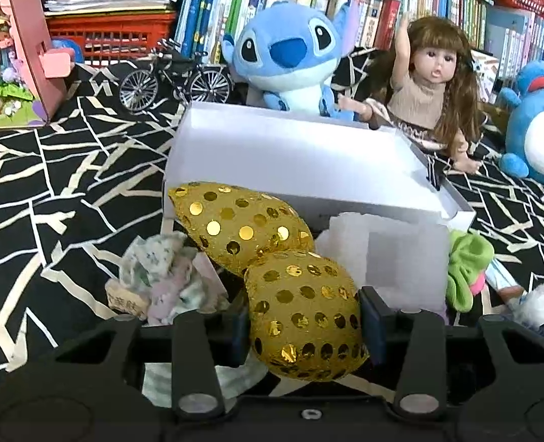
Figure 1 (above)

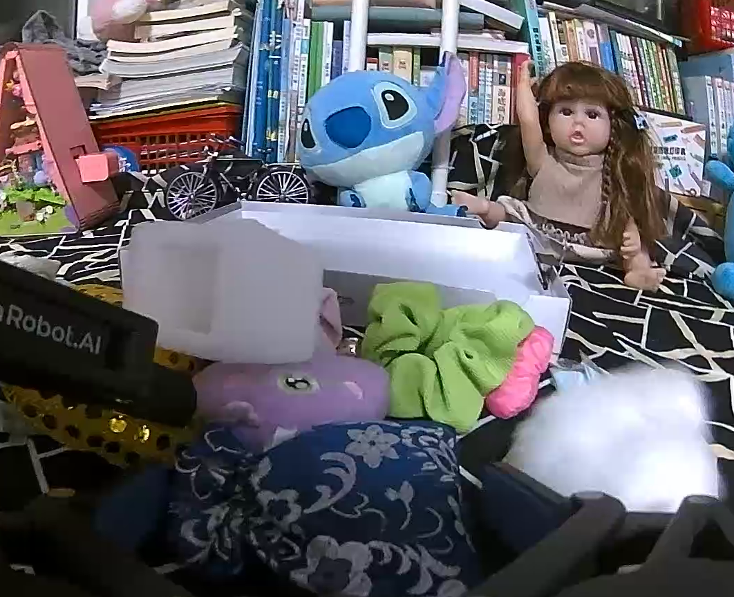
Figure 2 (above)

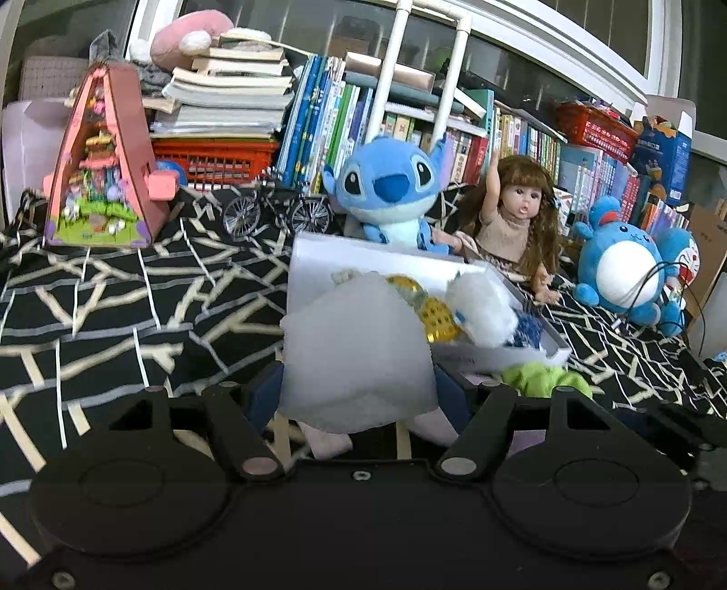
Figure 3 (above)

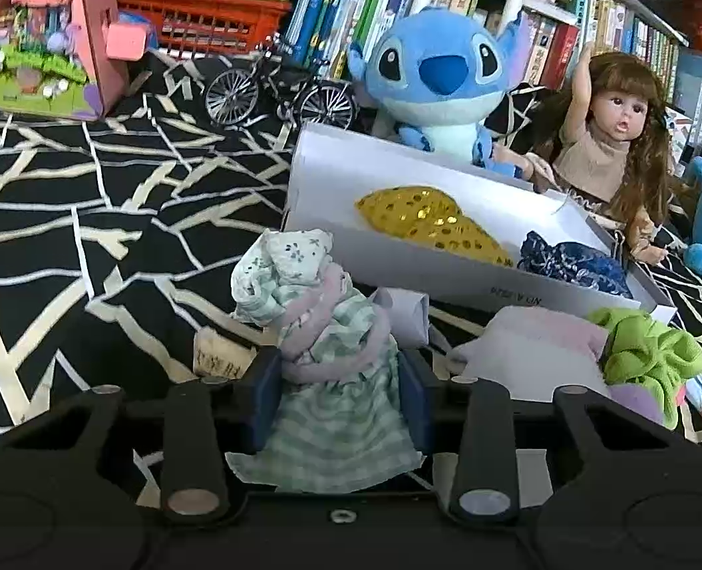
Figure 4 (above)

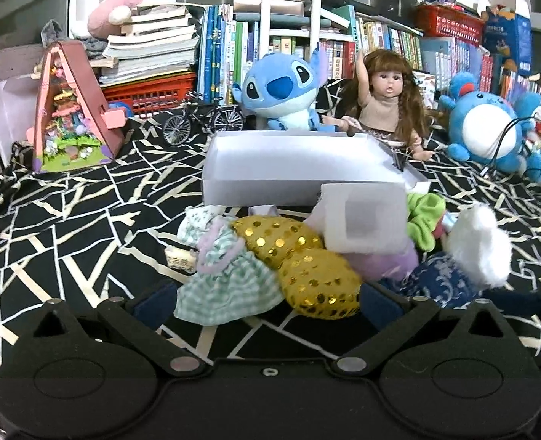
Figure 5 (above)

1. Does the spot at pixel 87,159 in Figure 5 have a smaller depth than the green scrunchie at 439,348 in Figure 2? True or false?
false
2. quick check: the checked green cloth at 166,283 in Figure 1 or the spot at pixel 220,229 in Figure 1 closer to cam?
spot at pixel 220,229 in Figure 1
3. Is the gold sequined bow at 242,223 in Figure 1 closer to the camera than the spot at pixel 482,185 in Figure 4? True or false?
true
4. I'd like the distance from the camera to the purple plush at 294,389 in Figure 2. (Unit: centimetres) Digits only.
17.5
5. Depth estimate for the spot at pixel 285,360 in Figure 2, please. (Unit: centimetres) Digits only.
17.9
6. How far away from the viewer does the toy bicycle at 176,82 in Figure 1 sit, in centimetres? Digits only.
52.1
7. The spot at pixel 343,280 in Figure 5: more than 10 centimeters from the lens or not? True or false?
true
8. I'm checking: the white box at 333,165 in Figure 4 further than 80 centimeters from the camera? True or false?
false
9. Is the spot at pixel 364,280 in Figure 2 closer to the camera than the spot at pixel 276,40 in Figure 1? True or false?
true
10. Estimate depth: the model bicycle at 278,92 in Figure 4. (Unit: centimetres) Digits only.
50.4
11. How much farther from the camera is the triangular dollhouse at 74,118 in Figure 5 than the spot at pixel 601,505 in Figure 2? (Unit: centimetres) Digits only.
31.7
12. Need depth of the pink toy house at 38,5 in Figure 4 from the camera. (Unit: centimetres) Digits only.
34.0
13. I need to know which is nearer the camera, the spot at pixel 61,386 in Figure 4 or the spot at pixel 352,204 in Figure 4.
spot at pixel 61,386 in Figure 4
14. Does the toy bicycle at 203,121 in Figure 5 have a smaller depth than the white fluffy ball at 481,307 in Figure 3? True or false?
false
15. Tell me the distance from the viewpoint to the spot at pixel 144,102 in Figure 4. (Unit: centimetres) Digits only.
48.1
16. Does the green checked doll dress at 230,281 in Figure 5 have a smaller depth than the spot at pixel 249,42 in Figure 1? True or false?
true
